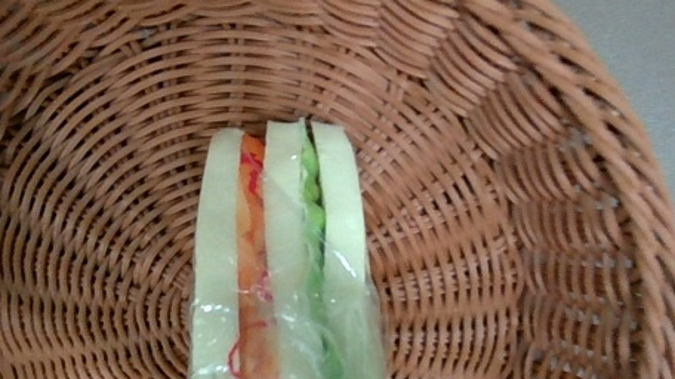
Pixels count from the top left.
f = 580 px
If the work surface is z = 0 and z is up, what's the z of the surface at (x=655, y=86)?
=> Approximately 0.0 centimeters
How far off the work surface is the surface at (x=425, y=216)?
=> Approximately 1.6 centimeters
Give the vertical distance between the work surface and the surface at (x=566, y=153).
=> Approximately 4.2 centimeters
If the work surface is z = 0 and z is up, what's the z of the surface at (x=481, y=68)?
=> Approximately 3.6 centimeters
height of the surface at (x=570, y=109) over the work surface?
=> Approximately 5.2 centimeters
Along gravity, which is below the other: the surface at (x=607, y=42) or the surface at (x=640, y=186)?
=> The surface at (x=607, y=42)
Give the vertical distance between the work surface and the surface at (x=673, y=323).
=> Approximately 5.3 centimeters
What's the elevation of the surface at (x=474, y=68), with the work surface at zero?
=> Approximately 3.3 centimeters
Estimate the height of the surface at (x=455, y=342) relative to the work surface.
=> Approximately 1.8 centimeters
